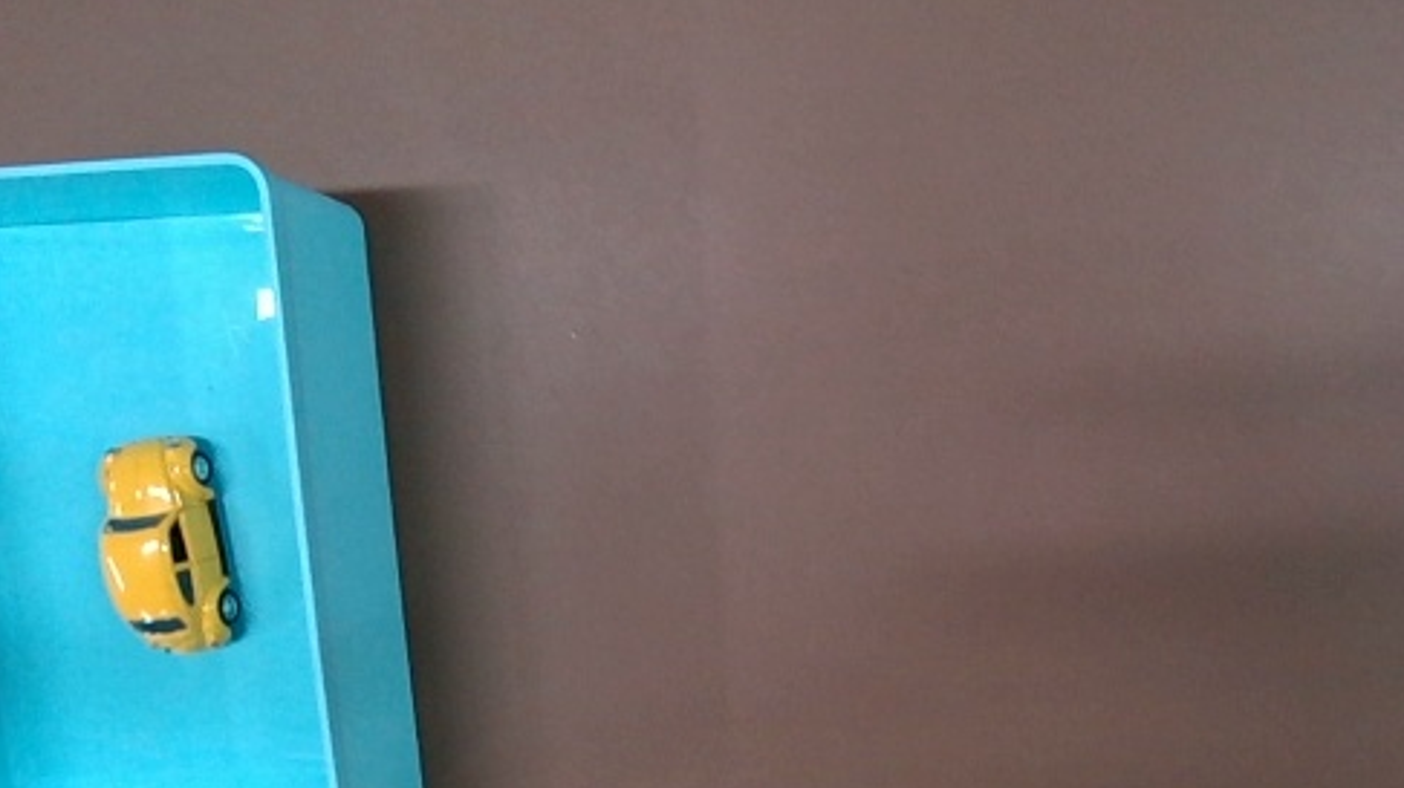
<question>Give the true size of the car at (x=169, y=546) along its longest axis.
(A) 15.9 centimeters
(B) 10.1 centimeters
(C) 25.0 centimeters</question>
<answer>B</answer>
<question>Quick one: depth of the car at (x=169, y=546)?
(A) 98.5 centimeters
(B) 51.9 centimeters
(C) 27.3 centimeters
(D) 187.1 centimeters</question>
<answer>B</answer>
